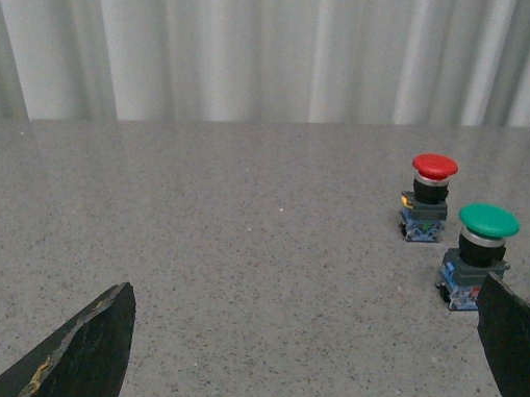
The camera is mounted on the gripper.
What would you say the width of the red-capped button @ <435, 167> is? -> Approximately 3.7 centimeters
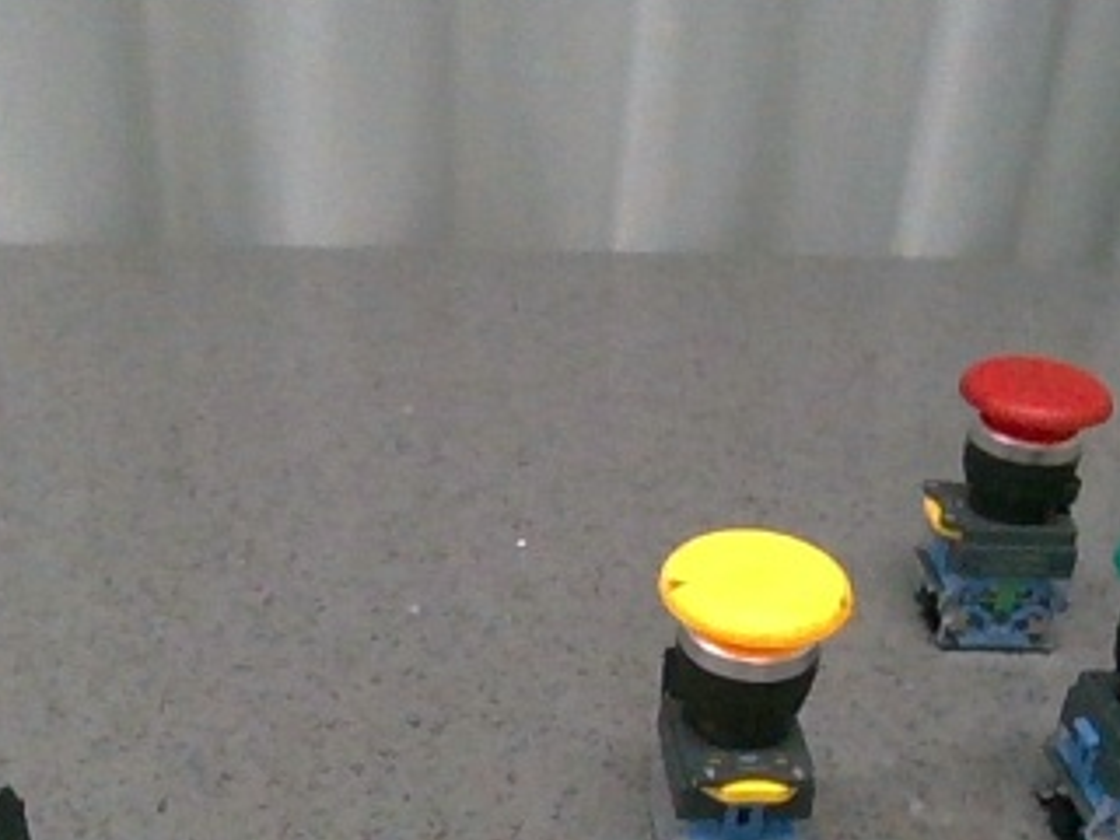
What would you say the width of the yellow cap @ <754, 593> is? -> Approximately 3.8 centimeters
